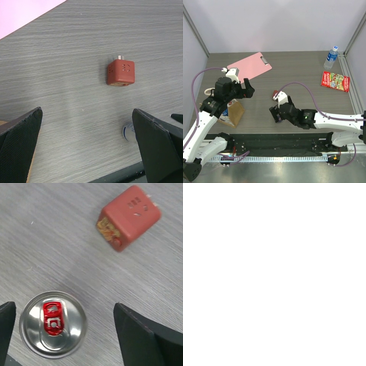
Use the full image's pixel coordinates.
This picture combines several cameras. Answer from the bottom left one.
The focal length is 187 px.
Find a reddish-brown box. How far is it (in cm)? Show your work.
Pixel: (131, 217)
Opposite edges: (112, 200), (141, 235)
Size in the image = sqrt((141 - 112)^2 + (235 - 200)^2) = 45 px
Physical size ≈ 5.5 cm
Depth = focal length * physical size / size in the image = 187 * 5.5 / 45 = 22.9 cm
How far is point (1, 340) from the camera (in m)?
0.119
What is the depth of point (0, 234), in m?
0.282
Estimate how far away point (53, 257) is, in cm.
27.9
